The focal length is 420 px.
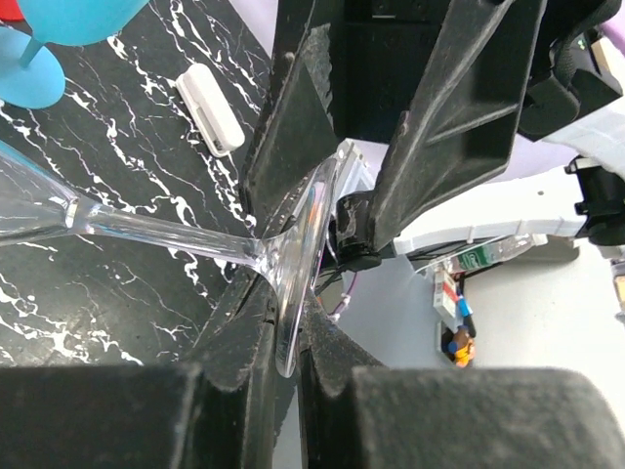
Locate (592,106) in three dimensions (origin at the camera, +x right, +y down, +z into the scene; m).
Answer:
(0.180, -0.082, 0.280)

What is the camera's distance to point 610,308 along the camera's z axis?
8.040 ft

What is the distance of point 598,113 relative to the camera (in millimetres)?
300

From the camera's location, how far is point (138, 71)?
1.494ft

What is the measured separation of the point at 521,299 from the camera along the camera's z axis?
284.2cm

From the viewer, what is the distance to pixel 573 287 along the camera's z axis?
2692mm

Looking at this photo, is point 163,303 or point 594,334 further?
point 594,334

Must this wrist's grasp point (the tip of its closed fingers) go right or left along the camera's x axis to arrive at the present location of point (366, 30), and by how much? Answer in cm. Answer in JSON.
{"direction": "right", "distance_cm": 3.1}

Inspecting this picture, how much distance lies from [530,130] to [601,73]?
2.10 inches

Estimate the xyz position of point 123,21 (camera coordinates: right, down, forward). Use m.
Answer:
(-0.131, -0.148, 0.286)

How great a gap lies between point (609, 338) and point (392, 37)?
8.908ft

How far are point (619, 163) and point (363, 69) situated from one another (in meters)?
0.297

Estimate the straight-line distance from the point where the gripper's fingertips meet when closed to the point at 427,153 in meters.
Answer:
0.065

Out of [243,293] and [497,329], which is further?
[497,329]

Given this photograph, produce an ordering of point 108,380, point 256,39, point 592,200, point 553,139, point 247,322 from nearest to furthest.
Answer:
1. point 108,380
2. point 247,322
3. point 553,139
4. point 592,200
5. point 256,39

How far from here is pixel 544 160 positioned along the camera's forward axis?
709 millimetres

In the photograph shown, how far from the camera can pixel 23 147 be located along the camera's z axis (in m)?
0.340

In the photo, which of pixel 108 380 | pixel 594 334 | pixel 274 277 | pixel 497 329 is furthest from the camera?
pixel 497 329

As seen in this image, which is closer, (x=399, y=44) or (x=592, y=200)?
(x=399, y=44)

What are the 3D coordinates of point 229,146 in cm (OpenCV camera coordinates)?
(-9.9, -10.4, 49.6)

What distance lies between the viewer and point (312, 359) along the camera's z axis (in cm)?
7.9

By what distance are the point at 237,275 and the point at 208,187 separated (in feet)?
0.356

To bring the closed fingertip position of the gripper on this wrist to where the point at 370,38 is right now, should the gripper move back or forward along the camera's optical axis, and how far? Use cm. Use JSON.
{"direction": "forward", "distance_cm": 2.4}

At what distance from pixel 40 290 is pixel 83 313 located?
38 mm

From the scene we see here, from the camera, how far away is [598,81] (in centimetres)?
26.5

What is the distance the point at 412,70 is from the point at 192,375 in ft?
0.548

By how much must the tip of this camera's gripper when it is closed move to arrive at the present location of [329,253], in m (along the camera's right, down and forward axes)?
(0.030, 0.005, 0.385)
